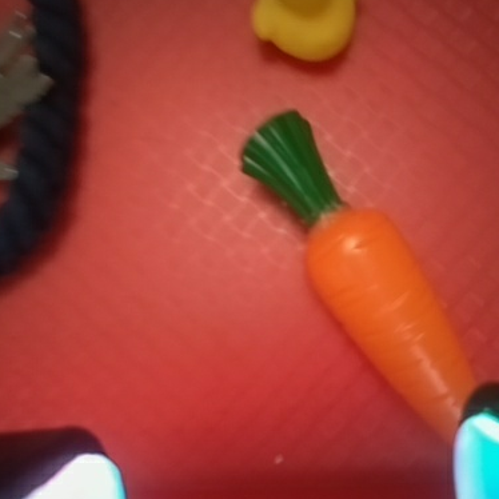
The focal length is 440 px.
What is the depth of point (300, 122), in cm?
13.9
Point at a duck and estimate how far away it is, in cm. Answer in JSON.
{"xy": [308, 11], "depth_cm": 13.1}
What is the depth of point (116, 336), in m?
0.150
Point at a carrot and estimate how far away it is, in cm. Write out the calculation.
Pixel: (382, 306)
Endpoints: (324, 306), (406, 244)
Apparent size = √((406 - 324)² + (306 - 244)²) = 103 px
True size ≈ 3.2 cm
Distance from the camera = focal length · true size / apparent size = 440 · 3.2 / 103 = 13.7 cm
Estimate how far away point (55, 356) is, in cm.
15.2
